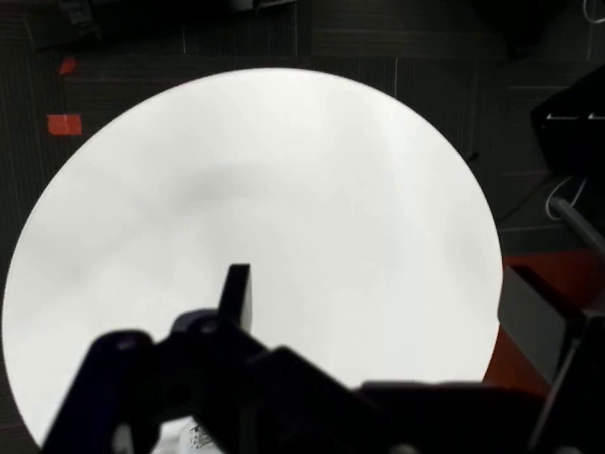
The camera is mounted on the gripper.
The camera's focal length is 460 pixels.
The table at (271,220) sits 52.5 cm from the camera.
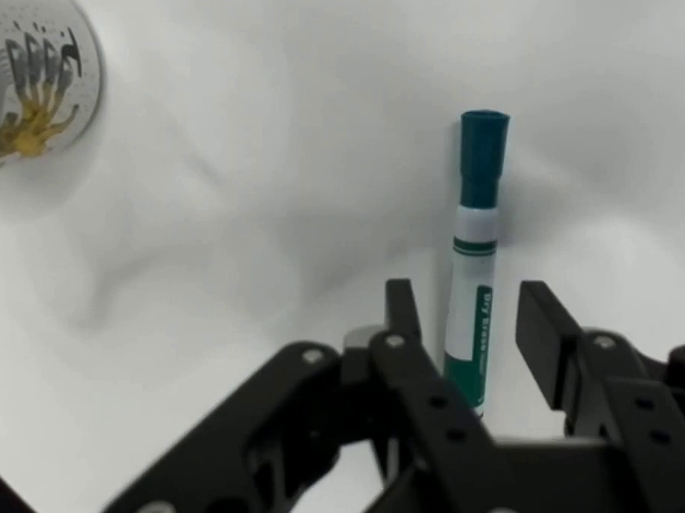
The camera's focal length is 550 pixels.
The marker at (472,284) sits 22.4 cm from the camera.
